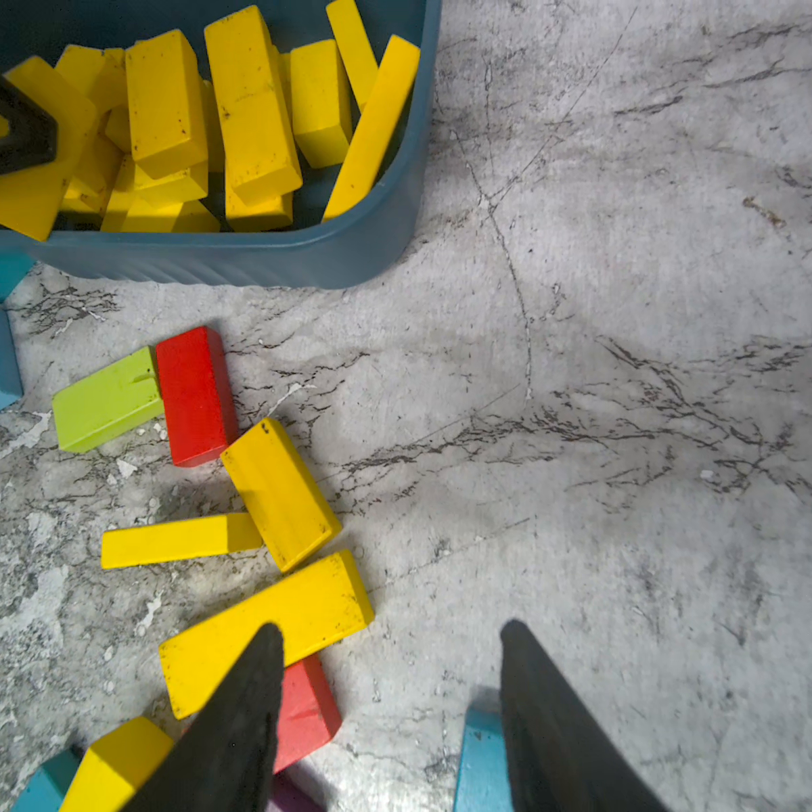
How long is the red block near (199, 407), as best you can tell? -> 6.2 cm
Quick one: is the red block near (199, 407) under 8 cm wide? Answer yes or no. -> Yes
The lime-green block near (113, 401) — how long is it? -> 5.9 cm
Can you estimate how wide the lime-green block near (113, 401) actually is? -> 3.3 cm
